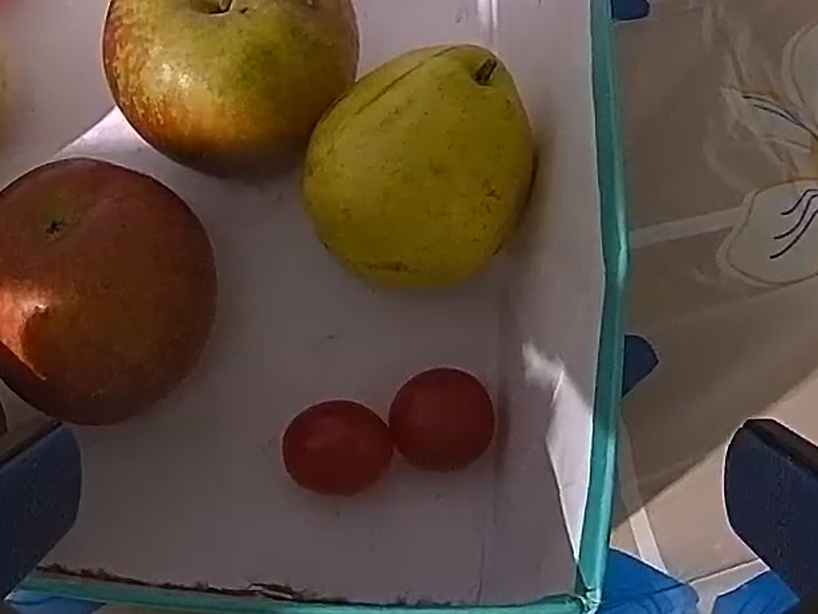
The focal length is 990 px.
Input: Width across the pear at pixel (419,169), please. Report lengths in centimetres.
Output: Approx. 5.9 centimetres
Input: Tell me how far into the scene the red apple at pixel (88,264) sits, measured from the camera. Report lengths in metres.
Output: Approx. 0.224 metres
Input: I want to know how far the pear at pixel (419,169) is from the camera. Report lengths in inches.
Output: Approx. 9.1 inches
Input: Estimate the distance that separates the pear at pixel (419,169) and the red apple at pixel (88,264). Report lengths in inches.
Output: Approx. 3.2 inches
